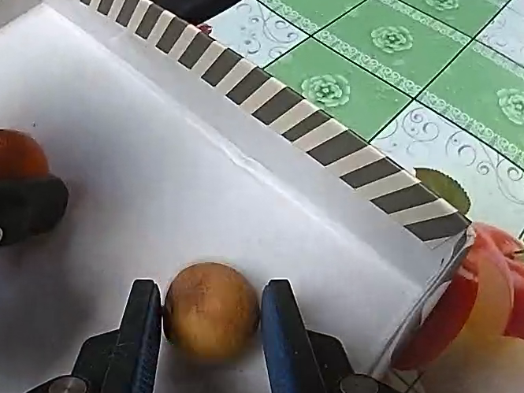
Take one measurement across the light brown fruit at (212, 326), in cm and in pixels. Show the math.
Real size ~ 2.5 cm
Edges: (212, 262), (212, 365)
Apparent size = 365 - 262 = 103 px
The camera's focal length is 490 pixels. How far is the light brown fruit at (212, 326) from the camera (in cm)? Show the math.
Distance = focal length * real size / apparent size = 490 * 2.5 / 103 = 11.9 cm
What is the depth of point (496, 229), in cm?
14.7
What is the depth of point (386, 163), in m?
0.124
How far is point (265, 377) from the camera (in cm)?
12.5
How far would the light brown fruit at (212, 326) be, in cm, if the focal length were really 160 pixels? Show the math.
Distance = focal length * real size / apparent size = 160 * 2.5 / 103 = 3.9 cm
